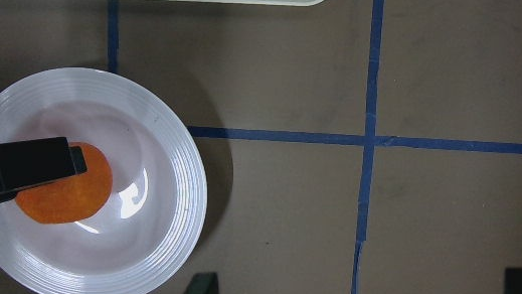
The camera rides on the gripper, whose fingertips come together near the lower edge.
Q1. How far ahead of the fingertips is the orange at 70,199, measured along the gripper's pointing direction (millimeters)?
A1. That'd be 225 mm.

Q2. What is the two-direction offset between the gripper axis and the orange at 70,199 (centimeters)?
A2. Move 22.3 cm left and 4.1 cm down.

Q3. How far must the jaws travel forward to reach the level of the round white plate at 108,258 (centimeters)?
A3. Approximately 28.1 cm.

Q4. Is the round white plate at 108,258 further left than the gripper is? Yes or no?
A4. yes

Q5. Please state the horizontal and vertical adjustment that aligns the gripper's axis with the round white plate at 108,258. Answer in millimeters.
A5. Move 222 mm left and 116 mm down.

